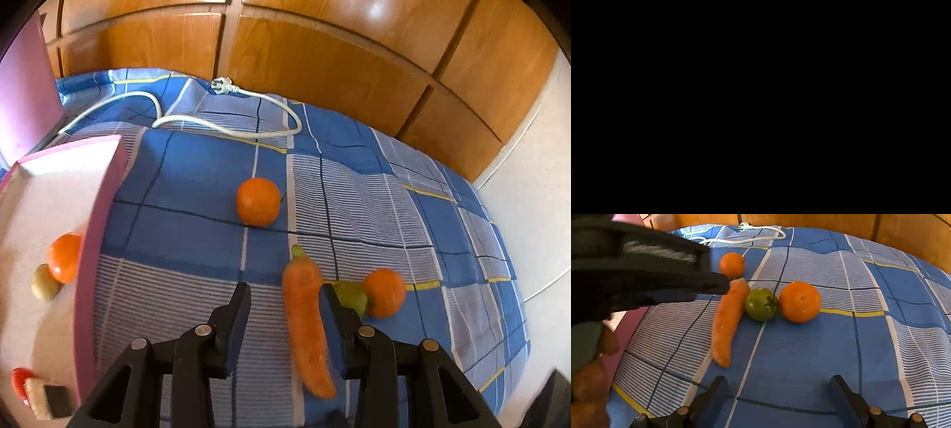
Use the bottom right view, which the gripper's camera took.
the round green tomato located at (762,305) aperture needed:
3.1 centimetres
